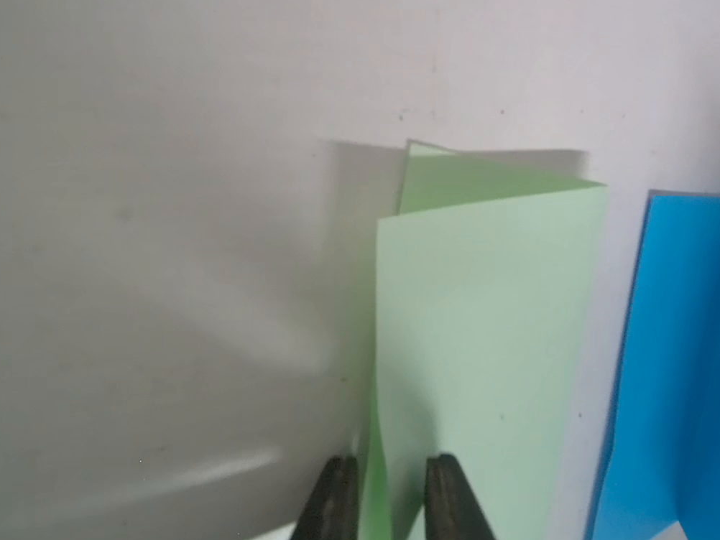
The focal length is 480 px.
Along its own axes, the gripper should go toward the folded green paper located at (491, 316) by 2.1 centimeters right and 2.0 centimeters up.
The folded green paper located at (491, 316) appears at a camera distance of 10.5 centimeters.
